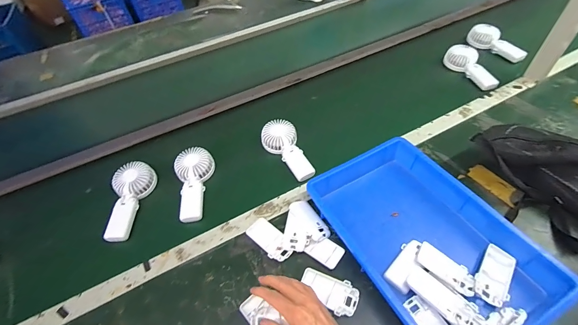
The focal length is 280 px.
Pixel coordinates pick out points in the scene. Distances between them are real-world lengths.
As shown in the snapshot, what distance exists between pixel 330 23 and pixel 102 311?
135.0 cm

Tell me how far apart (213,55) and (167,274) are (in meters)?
0.986

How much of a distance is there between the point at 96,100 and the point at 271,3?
890mm

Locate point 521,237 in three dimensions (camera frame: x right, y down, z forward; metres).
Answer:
(0.373, 0.119, 0.450)

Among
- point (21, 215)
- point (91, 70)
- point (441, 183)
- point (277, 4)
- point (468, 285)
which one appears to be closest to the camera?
point (468, 285)

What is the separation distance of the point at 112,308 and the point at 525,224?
0.781m

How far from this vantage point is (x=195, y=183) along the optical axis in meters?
0.642

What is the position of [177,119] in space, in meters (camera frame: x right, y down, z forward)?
(-0.323, -0.126, 0.816)

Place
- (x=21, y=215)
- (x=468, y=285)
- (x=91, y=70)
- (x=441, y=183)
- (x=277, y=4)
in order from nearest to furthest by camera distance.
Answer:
(x=468, y=285), (x=441, y=183), (x=21, y=215), (x=91, y=70), (x=277, y=4)

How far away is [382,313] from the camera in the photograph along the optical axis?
448mm

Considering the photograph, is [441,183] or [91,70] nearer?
[441,183]

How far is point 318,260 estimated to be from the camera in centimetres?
50.3

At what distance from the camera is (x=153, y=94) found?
113.0cm

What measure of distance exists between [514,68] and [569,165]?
0.459 meters

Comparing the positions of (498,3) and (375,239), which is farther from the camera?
(498,3)

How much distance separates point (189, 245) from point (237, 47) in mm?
994

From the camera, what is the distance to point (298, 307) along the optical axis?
35.0 cm

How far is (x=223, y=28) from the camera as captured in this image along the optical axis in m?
1.319

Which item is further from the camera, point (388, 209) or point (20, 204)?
point (20, 204)

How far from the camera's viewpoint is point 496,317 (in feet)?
1.388

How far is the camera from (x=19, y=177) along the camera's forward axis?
2.397 ft

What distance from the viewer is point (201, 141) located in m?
0.761

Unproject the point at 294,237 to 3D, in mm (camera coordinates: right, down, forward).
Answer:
(10, 138, 520)
